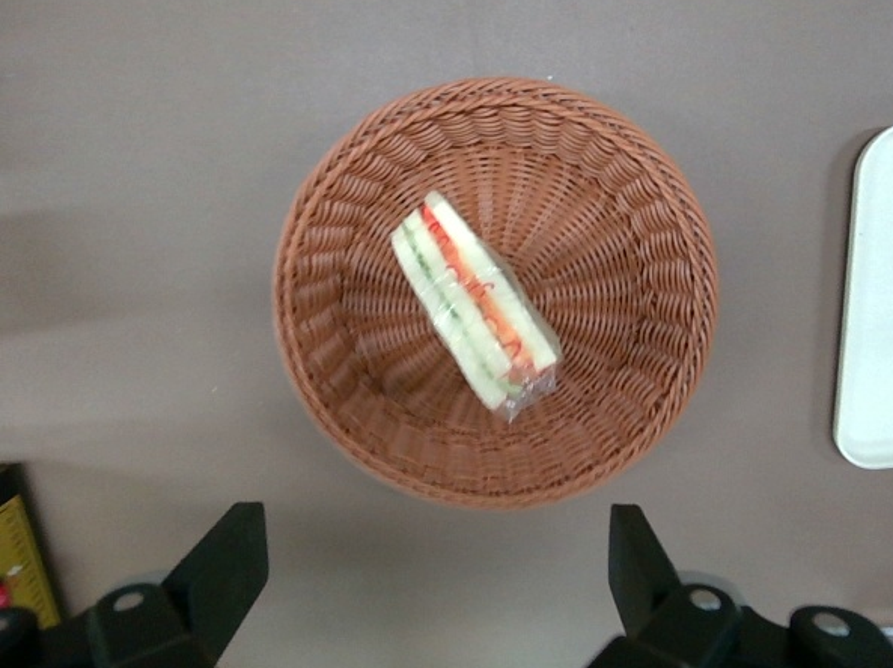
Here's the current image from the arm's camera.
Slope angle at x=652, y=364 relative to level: 61 degrees
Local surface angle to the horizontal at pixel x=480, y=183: 7 degrees
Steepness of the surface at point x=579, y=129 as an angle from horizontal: 67 degrees
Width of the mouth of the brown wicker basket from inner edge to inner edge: 27 cm
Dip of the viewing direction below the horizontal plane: 73 degrees
